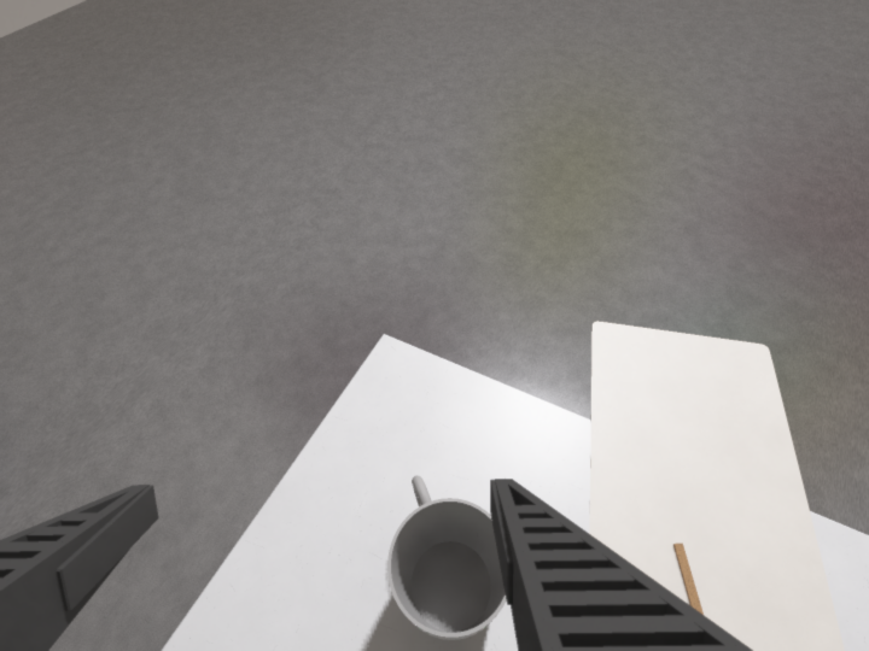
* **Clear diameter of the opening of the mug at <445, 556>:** 94 millimetres
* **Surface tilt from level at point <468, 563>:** 0°
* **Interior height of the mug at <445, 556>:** 111 millimetres
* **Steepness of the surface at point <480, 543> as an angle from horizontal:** 83°
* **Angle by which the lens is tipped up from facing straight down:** 37°
